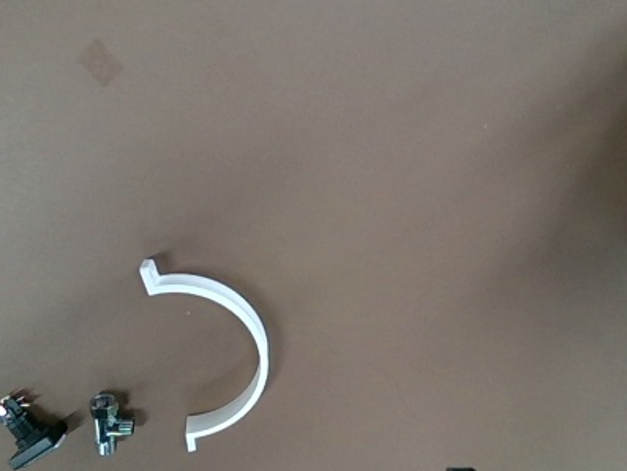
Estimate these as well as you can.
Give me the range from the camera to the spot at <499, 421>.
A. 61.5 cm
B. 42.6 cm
A. 61.5 cm

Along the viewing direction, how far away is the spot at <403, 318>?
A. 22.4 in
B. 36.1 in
A. 22.4 in

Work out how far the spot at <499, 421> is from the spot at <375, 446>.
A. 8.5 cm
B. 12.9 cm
B. 12.9 cm

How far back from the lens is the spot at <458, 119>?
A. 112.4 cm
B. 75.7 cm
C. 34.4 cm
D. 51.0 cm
D. 51.0 cm

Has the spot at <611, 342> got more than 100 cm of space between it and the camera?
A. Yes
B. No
B. No

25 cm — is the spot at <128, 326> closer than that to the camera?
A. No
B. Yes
A. No

